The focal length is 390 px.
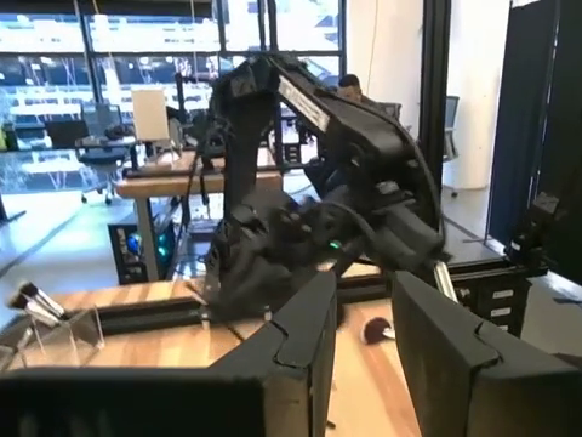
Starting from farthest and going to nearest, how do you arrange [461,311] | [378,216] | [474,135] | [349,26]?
[349,26]
[474,135]
[378,216]
[461,311]

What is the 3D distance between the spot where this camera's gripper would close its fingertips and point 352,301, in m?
0.649

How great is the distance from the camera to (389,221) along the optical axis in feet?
1.225

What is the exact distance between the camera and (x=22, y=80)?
3985mm

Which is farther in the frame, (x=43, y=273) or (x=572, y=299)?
(x=43, y=273)

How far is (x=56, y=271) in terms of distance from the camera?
2.976 m

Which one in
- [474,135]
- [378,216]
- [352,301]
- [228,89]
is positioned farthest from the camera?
[474,135]

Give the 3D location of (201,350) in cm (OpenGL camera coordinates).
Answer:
(-13.9, -20.8, -63.4)

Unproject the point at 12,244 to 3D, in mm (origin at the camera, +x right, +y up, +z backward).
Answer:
(-2340, -222, -3541)

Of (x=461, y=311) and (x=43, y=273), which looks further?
(x=43, y=273)

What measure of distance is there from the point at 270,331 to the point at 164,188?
1859 millimetres

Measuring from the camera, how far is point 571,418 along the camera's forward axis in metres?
0.037

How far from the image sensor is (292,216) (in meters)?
0.361

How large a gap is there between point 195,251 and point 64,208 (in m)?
2.430

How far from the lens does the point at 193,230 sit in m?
2.970

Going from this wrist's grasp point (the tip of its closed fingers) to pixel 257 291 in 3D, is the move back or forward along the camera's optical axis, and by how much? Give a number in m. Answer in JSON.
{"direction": "forward", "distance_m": 0.292}

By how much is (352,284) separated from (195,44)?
392.7 cm

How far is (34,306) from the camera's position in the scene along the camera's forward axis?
0.608m

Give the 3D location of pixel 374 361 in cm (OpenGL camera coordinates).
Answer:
(12.4, -21.2, -57.3)

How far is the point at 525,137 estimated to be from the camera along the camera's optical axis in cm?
246.8

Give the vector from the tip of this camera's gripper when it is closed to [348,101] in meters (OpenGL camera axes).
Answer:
(0.043, 0.148, -0.320)

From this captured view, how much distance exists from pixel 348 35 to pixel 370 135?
4.052 meters

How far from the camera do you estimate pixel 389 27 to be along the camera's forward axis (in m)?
3.922

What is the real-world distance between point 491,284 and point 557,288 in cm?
202.4

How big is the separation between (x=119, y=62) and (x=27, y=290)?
4.003 metres

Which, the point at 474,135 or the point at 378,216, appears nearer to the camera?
the point at 378,216

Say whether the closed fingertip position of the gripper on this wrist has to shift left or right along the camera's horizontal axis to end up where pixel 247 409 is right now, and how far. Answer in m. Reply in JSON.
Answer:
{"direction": "left", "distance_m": 0.025}
